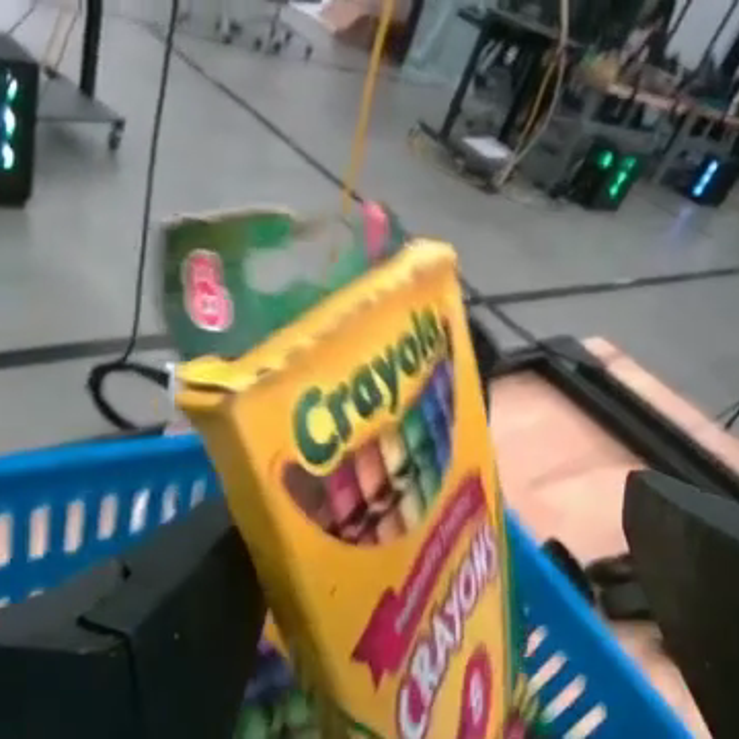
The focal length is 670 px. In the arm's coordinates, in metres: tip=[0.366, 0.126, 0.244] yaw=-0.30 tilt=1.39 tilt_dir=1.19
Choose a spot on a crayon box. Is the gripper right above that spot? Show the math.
Crayon box: pixel (368, 524)
Going straight down, the gripper lands at: (454, 491)
Gap right in the image ≈ -0.016 m
Gap up in the image ≈ -0.017 m
Image right, in the arm's axes = (cos(yaw), sin(yaw)) = (cos(-0.30), sin(-0.30)) = (0.955, -0.296)
Image up, in the arm's axes = (-sin(yaw), cos(yaw)) = (0.296, 0.955)
Move = gap right · image right + gap up · image up = -0.016 · (0.955, -0.296) + (-0.017) · (0.296, 0.955) = (-0.020, -0.011) m
Goal = tip + move = (0.366, 0.126) + (-0.020, -0.011) = (0.346, 0.115) m
Distance to move = √((-0.020)² + (-0.011)²) = 0.023 m
Lined up (within 0.02 m)? 0.023 ≥ 0.02, so no
